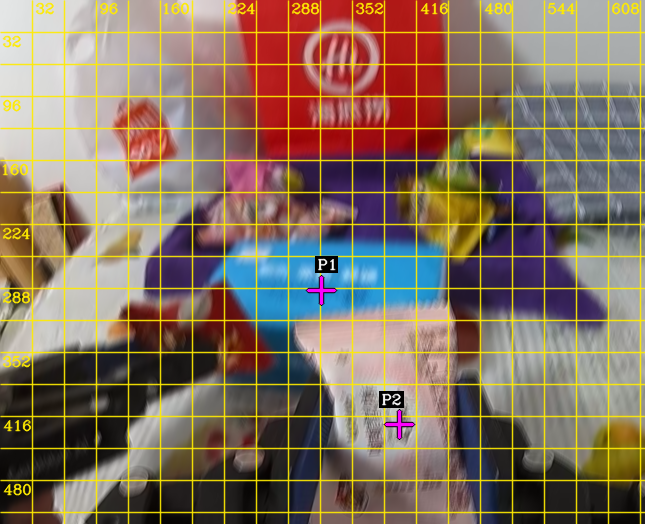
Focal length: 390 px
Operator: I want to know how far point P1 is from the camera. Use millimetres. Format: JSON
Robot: {"estimate_mm": 227}
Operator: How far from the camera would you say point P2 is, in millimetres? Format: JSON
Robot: {"estimate_mm": 95}
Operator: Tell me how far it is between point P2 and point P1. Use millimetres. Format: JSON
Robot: {"estimate_mm": 136}
